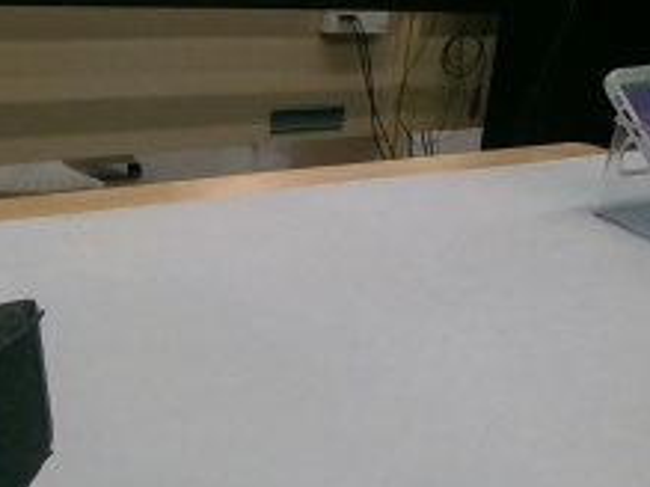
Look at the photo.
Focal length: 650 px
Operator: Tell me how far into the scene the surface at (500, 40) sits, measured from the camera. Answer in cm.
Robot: 148 cm
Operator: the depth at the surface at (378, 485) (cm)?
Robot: 22 cm
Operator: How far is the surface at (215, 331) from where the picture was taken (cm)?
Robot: 31 cm
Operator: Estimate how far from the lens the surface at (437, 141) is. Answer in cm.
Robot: 186 cm
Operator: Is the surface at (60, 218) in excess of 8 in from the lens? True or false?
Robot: True
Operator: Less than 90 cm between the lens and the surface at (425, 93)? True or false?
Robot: False
